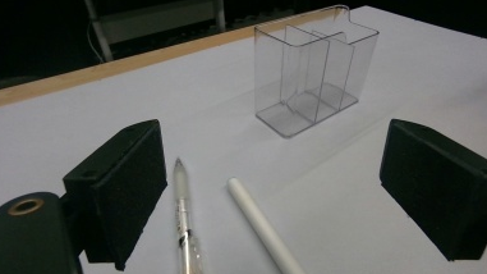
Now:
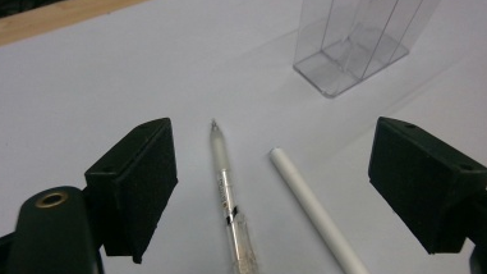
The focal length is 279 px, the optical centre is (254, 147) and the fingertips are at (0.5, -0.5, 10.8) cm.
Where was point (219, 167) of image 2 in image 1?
[178, 196]
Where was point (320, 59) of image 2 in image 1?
[279, 108]
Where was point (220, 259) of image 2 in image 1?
out of view
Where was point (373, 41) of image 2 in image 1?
[321, 90]
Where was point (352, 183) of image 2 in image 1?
[304, 209]
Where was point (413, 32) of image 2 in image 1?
[354, 82]
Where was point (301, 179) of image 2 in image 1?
[253, 205]
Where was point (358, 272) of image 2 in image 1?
out of view
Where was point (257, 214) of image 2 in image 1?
[211, 239]
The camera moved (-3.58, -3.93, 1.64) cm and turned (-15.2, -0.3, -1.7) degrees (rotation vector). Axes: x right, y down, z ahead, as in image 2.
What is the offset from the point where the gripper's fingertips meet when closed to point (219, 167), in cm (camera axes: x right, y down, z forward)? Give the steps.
Match in image 1: (178, 196)
Lens distortion: small
Without the rotation = (178, 196) rotated by (15.2, 0.3, 1.7) degrees = (180, 119)
Disparity in y = 119 − 167 = -48 px
Pixels from centre = 119 − 147 = -28 px
Depth = (focal length × move down − pixels from centre × move ahead) / disparity = (279 × (-3.93) − (-28) × 1.64) / (-48) = (-1096.47 − (-45.92)) / (-48) = -1050.55 / (-48) = 21.9 cm
Right of the camera = (x − centre x) × depth / focal length = (219 − 254) × 21.9 / 279 = -2.7 cm
Down from the camera = (y − centre y) × depth / focal length = (167 − 147) × 21.9 / 279 = 1.6 cm
Offset = (right, down, depth) − fingertips = (-2.7, 1.6, 21.9) − (0.5, -0.5, 10.8) = (-3.2, 2.1, 11.1) cm
Between the fingers? no
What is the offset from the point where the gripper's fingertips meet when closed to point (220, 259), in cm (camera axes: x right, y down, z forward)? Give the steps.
Match in image 1: out of view, so can't triangulate
Depth ≈ 19.0 cm
Right of the camera = (x − centre x) × depth / focal length = (220 − 254) × 19.0 / 279 = -2.3 cm
Down from the camera = (y − centre y) × depth / focal length = (259 − 147) × 19.0 / 279 = 7.6 cm
Offset = (right, down, depth) − fingertips = (-2.3, 7.6, 19.0) − (0.5, -0.5, 10.8) = (-2.8, 8.1, 8.2) cm
Between the fingers? no
